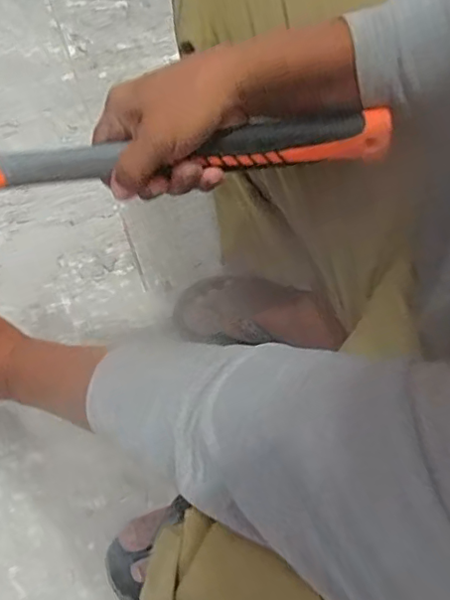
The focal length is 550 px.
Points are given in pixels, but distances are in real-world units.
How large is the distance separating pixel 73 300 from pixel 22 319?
6.6 cm

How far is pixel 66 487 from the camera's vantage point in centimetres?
60.3

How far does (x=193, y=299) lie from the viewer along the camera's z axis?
67.6 cm

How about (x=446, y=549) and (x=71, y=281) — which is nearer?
(x=446, y=549)

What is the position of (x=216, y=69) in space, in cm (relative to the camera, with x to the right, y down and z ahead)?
(-0.7, -15.0, 36.0)

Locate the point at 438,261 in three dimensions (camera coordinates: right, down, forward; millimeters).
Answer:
(158, -28, 426)

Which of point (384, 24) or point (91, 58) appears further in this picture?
point (91, 58)

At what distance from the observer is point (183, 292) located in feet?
2.29

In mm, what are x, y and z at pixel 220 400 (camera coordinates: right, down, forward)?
(-3, 50, 276)

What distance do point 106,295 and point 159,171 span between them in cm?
33.0

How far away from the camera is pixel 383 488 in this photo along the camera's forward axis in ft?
0.56

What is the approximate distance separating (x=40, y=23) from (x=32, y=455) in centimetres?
73.2

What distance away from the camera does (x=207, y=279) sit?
2.284ft

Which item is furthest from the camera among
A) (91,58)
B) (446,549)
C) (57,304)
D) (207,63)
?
(91,58)

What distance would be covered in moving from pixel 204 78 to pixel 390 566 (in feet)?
0.99

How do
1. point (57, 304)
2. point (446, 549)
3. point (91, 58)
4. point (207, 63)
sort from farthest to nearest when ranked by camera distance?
point (91, 58), point (57, 304), point (207, 63), point (446, 549)

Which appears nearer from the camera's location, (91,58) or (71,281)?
(71,281)

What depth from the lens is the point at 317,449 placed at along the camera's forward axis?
203 millimetres

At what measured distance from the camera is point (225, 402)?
0.883ft

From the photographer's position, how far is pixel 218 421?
26.5cm

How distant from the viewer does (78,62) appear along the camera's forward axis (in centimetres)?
89.4

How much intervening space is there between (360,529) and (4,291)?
610 mm

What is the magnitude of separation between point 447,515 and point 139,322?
1.843 feet
